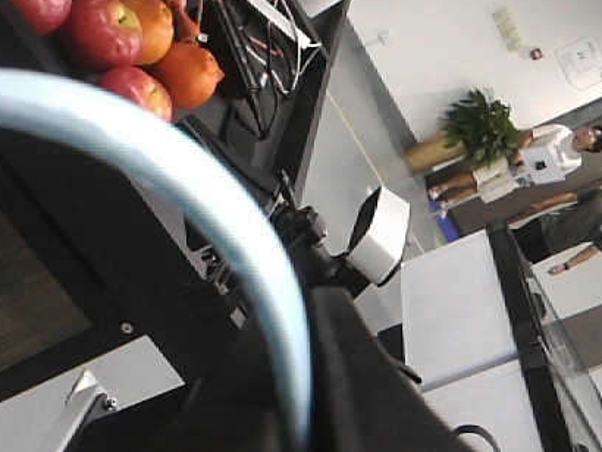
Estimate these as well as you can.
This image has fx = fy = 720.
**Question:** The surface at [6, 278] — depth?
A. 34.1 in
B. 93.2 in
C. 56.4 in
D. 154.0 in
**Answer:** A

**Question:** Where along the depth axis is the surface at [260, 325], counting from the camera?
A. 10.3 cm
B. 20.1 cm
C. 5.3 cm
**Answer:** A

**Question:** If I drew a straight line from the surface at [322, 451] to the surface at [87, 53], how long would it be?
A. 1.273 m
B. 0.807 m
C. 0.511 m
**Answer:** B

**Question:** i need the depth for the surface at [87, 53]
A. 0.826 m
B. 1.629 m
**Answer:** A

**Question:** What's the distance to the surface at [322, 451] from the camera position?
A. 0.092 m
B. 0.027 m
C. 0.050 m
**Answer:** A

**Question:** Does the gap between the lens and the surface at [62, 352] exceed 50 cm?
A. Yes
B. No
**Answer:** A

